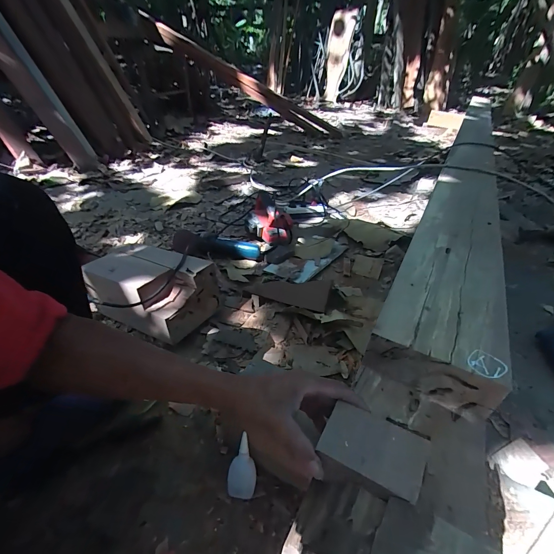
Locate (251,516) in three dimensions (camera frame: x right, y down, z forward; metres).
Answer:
(-0.039, 0.367, 0.445)

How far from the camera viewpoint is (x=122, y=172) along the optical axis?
182.9 centimetres

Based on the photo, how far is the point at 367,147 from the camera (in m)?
2.62

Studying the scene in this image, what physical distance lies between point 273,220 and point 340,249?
0.876 feet

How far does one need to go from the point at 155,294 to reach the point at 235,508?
0.44 meters

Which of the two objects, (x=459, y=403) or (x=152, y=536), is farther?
(x=152, y=536)

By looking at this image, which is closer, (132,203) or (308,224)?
(308,224)

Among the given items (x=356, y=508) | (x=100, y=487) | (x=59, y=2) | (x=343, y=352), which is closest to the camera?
(x=356, y=508)

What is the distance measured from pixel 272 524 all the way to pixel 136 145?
2381 mm

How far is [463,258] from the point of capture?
55.2 centimetres

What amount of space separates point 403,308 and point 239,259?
0.68 meters

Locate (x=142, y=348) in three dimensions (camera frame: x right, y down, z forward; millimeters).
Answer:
(-153, 82, 347)

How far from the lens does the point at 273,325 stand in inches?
31.09

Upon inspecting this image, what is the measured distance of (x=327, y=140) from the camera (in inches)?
102.12

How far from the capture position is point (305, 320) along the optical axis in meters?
0.78

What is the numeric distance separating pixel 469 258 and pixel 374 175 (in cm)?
134.9

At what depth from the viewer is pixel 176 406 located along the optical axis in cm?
58.7

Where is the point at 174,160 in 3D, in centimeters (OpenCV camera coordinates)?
(-65.5, -74.7, 201.2)

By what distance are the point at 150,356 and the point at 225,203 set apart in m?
1.15

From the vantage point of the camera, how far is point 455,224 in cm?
66.0

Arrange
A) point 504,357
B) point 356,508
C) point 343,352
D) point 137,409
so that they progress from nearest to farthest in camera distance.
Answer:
point 356,508 → point 504,357 → point 137,409 → point 343,352

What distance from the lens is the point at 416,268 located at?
0.52m

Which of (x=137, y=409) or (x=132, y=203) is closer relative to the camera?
(x=137, y=409)
